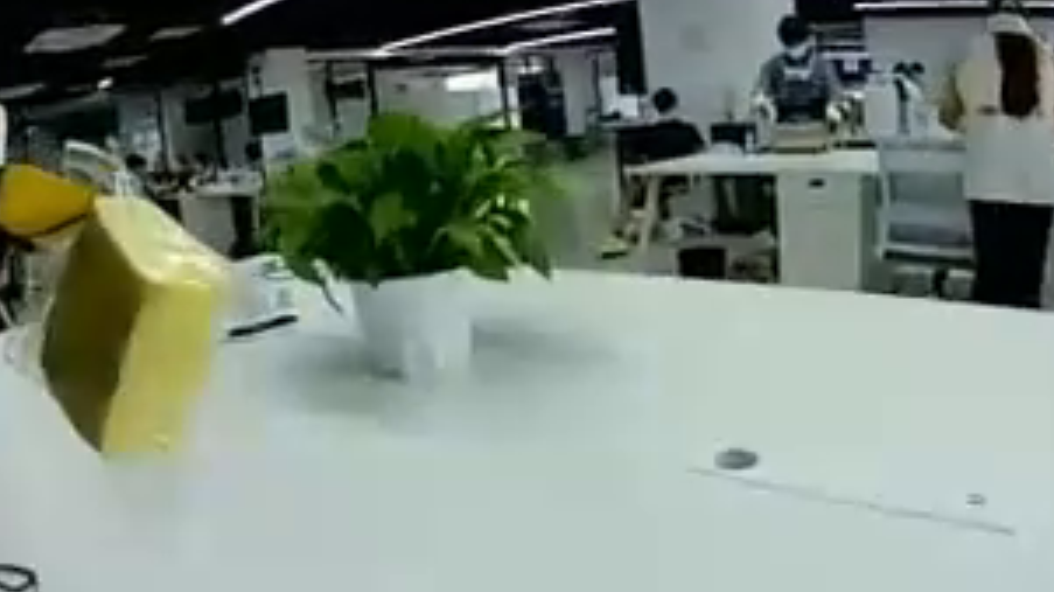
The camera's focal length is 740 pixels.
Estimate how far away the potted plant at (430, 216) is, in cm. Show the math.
Actual span: about 27.3 cm
Edges: (352, 286), (520, 138)
Apparent span = sqrt((520 - 352)^2 + (286 - 138)^2) = 224 px
Distance from the camera = focal length * actual span / apparent span = 740 * 27.3 / 224 = 90.2 cm
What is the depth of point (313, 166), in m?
0.844
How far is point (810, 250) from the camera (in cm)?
307.1
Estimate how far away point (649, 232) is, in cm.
447.2
